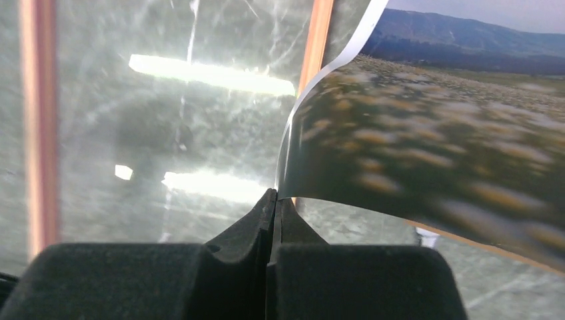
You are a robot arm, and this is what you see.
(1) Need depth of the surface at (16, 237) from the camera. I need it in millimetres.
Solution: 406mm.
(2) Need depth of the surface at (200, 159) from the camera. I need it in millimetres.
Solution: 357mm.
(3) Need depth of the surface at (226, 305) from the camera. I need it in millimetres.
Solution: 47mm.
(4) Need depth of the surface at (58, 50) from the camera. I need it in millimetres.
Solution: 342mm.
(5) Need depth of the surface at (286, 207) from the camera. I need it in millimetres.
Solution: 112mm.
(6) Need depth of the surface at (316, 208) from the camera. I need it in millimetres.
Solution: 359mm.
